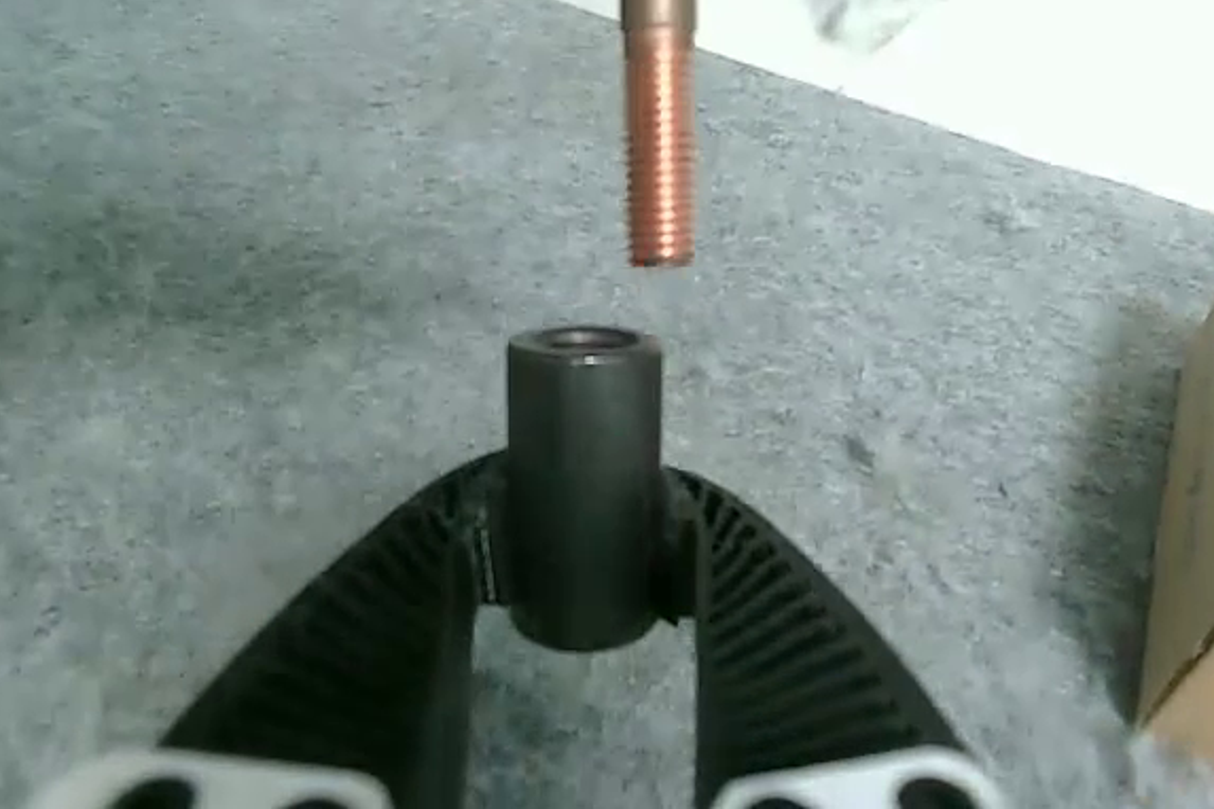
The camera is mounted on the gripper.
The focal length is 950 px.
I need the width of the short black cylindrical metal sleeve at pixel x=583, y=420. 19 millimeters
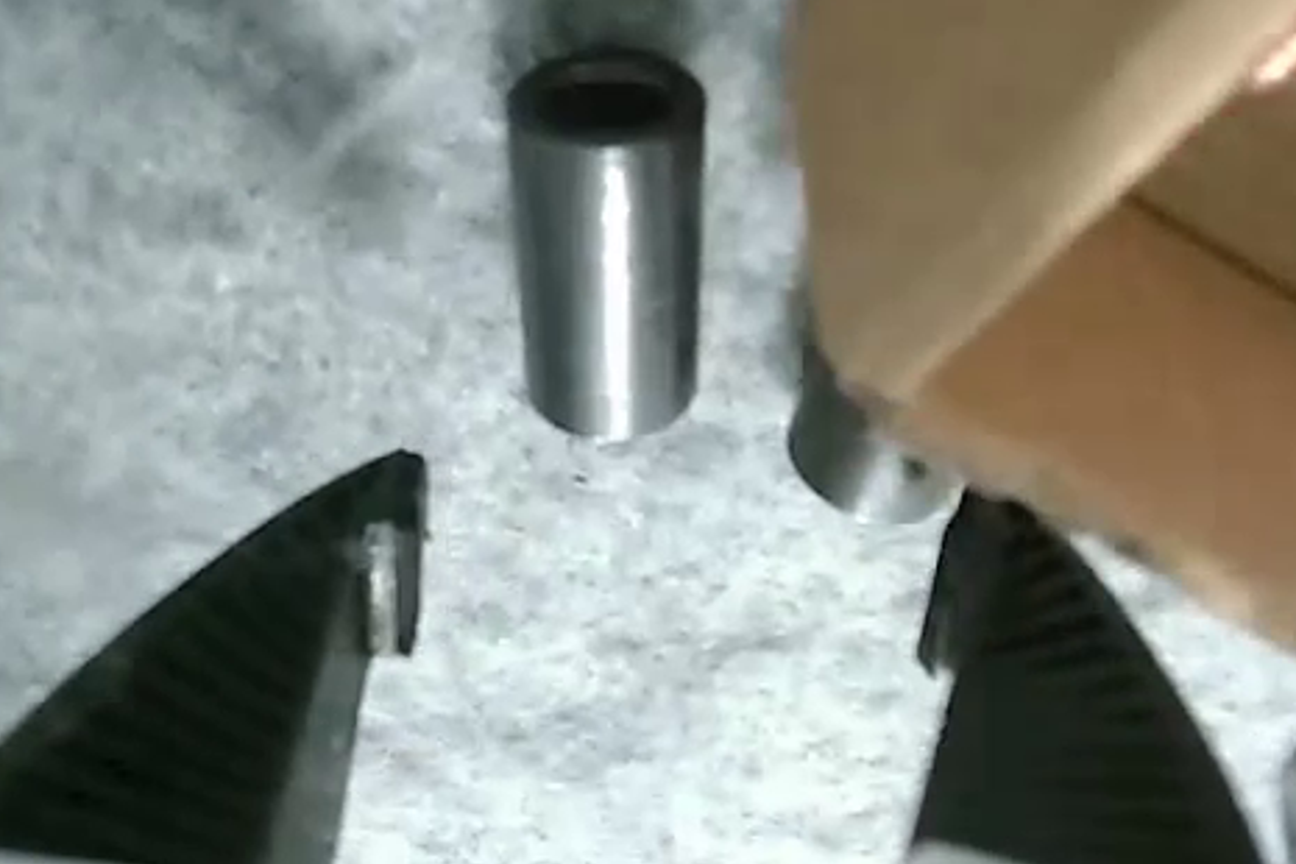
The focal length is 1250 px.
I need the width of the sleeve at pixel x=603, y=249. 18 millimeters
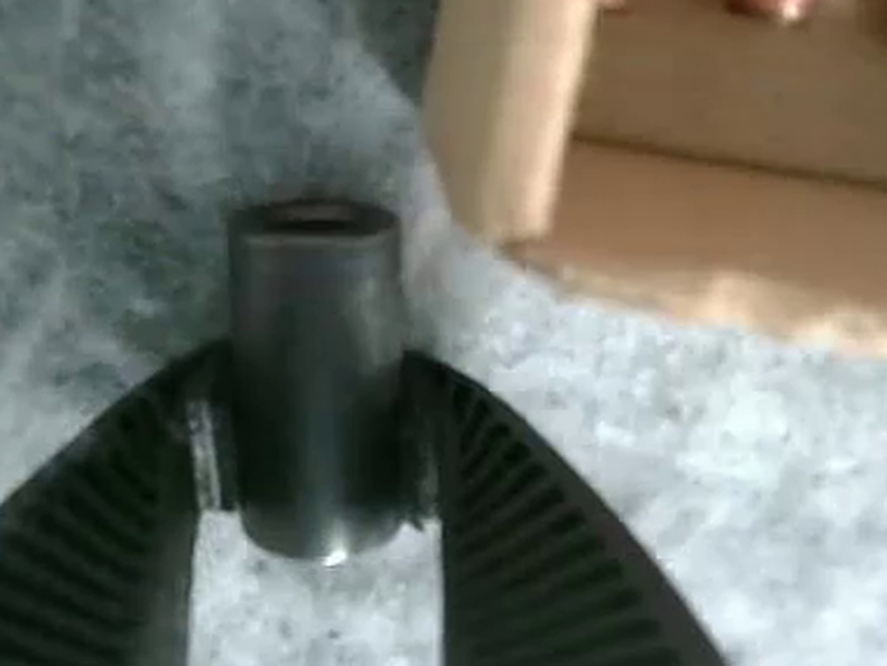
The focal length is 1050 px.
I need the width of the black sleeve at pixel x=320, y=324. 19 millimeters
